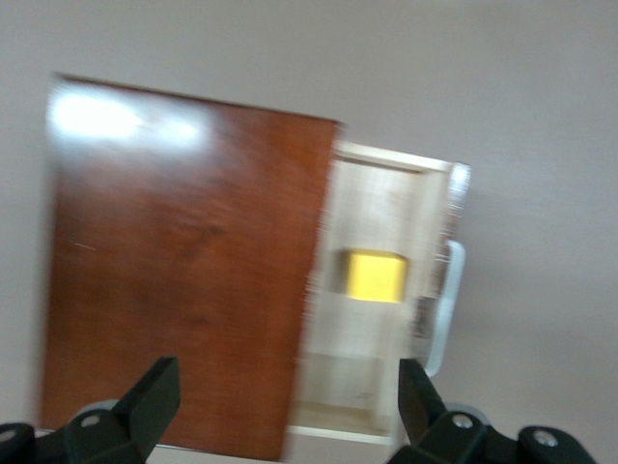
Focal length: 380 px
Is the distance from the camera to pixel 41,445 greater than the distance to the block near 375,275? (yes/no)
No.
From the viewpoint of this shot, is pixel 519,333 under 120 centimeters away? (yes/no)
Yes.
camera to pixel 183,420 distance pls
36.9 centimeters.
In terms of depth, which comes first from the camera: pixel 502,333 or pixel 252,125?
Pixel 252,125.
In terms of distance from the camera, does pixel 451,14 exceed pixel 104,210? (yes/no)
Yes.
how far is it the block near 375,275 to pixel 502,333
31.5 centimeters.
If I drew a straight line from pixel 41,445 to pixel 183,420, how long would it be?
30.2 centimeters.
